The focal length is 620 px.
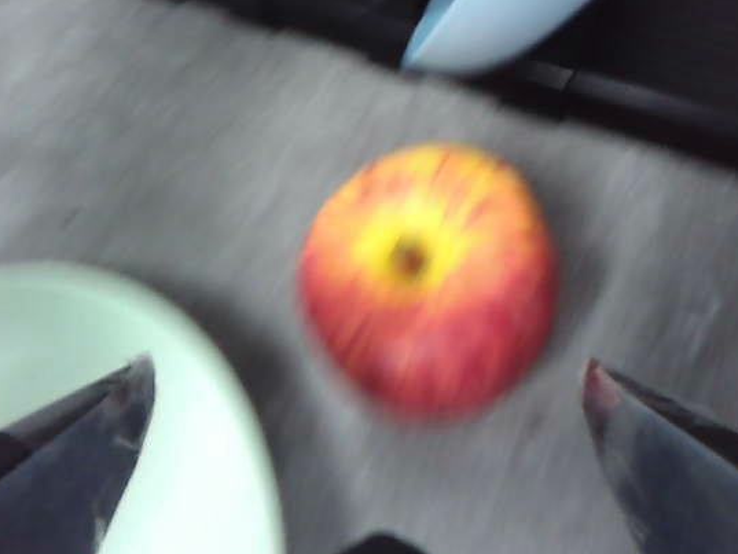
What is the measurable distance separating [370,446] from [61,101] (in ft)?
0.666

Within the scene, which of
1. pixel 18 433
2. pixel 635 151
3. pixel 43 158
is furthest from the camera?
pixel 43 158

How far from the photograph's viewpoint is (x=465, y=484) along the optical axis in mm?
196

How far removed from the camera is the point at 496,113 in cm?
23.1

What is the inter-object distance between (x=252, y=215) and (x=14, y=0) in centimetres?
18.0

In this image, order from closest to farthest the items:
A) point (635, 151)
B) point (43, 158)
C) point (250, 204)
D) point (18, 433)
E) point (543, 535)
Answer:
point (18, 433), point (543, 535), point (635, 151), point (250, 204), point (43, 158)

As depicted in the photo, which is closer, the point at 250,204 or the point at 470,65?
the point at 470,65

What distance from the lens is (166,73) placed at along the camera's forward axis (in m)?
0.267

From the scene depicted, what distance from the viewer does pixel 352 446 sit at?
20.6 cm

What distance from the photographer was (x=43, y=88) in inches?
10.96

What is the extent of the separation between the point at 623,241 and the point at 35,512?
0.184m

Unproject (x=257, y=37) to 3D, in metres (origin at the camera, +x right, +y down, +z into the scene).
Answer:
(-0.048, -0.103, 0.263)

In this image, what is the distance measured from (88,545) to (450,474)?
117mm

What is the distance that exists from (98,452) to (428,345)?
0.074 m

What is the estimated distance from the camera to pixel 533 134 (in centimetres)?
22.6

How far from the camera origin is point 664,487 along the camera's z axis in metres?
0.106

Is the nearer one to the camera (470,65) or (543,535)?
(470,65)

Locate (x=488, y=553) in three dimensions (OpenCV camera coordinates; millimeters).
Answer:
(36, 83, 189)

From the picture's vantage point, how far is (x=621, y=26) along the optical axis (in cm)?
22.4

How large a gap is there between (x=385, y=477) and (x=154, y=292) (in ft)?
0.363

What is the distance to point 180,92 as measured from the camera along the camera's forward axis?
263 millimetres

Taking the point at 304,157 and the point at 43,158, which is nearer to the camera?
the point at 304,157

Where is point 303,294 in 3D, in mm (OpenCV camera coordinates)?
(-18, 5, 167)
